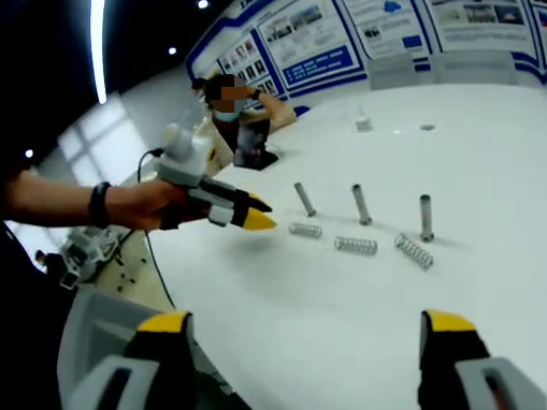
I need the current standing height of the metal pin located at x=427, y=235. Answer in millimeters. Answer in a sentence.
It's 55 millimetres tall.
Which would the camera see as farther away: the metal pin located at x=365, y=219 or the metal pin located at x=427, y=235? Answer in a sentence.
The metal pin located at x=365, y=219 is further away.
